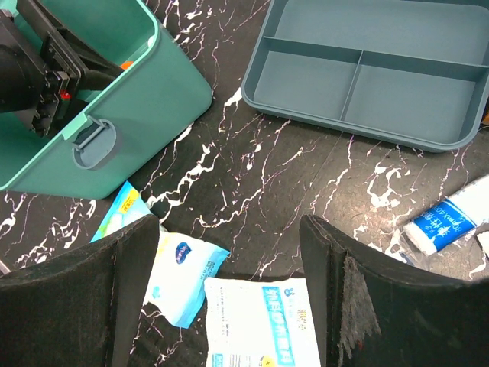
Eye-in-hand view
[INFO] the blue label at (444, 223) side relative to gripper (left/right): right
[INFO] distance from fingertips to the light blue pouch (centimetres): 17.8
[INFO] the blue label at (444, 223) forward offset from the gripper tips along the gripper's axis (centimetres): 4.3
